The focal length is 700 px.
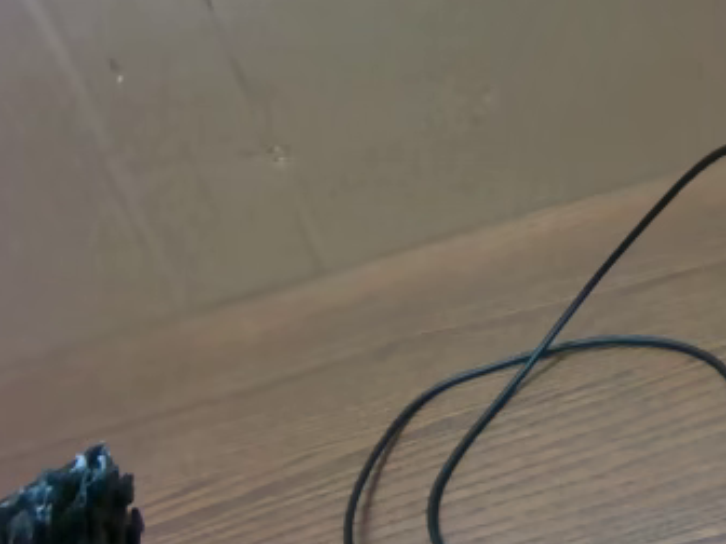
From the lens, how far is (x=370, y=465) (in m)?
0.398

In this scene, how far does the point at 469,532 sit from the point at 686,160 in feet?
1.324

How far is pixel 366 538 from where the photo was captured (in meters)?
0.362

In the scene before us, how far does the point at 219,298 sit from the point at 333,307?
0.494 feet

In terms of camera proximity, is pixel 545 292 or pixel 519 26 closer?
pixel 545 292

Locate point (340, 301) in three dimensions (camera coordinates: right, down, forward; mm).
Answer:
(-16, 24, 611)

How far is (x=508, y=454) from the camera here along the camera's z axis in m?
0.370

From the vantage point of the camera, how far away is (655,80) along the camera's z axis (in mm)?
554

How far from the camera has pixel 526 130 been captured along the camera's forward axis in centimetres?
58.9

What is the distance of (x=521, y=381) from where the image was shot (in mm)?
416

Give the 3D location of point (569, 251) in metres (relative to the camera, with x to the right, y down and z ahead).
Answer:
(0.162, -0.016, 0.531)

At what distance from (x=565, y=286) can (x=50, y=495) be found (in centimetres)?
44.2

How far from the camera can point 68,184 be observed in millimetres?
675

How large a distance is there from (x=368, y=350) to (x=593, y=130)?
27.0cm

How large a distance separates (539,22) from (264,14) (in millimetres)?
224

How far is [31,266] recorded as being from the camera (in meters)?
0.718

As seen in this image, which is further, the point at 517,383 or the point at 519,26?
the point at 519,26

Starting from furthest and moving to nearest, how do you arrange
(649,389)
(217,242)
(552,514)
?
(217,242)
(649,389)
(552,514)

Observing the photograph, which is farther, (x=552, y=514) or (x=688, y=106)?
(x=688, y=106)

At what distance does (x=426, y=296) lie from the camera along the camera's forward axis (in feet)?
1.834

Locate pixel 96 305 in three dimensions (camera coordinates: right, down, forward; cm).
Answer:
(-25.0, 3.1, 72.6)

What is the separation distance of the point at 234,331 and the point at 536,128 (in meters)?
0.316

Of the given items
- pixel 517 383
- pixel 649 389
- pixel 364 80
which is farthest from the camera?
pixel 364 80
